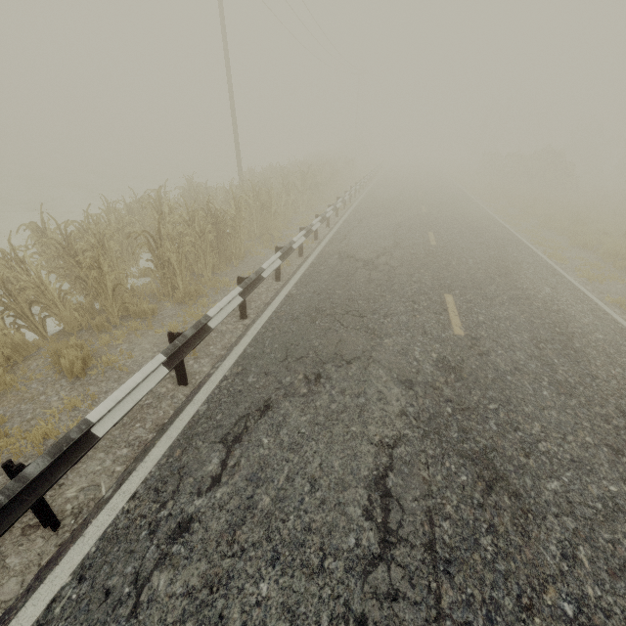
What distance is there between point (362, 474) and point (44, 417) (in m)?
4.04

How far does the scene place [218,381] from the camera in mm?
4488

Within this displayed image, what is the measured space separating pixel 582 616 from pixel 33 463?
4293 millimetres

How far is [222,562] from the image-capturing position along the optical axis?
2553 mm

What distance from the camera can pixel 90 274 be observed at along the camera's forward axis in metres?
5.08

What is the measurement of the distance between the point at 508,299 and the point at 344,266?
3989 mm

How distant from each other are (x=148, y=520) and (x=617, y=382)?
6.51 meters

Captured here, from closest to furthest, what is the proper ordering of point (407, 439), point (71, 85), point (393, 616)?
point (393, 616) → point (407, 439) → point (71, 85)

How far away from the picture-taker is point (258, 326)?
5.85 metres

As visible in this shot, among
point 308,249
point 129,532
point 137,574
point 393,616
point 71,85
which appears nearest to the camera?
point 393,616

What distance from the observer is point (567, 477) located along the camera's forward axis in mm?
3309

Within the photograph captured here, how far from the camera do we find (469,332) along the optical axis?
19.0 feet

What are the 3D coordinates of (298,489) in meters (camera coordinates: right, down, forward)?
(-0.14, 1.75, 3.09)

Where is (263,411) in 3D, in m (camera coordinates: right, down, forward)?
(-0.63, 1.25, 3.98)

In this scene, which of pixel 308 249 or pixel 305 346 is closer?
pixel 305 346

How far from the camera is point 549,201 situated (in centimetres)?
2130

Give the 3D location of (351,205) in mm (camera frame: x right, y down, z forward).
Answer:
(2093, -5801, 16953)

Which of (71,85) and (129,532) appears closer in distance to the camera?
(129,532)

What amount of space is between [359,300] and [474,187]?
89.2ft

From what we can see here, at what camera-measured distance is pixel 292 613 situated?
2279mm

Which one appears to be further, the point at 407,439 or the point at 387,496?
the point at 407,439
